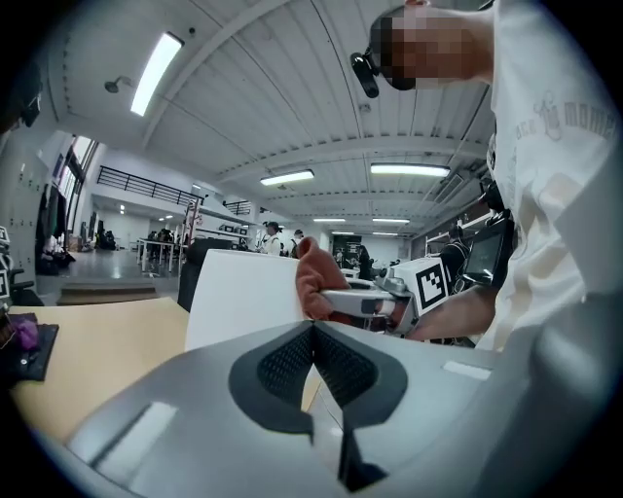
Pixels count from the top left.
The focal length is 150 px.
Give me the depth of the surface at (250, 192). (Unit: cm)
Around 385.2 cm.
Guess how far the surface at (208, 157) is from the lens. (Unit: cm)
The surface at (208, 157) sits about 234.6 cm away.
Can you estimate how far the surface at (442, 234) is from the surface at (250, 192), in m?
5.027 m or so.
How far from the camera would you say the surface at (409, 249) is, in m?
It's roughly 4.470 m from the lens.
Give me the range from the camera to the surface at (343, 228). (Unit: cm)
It's about 472.8 cm away.
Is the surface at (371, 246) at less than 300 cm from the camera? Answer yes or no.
no
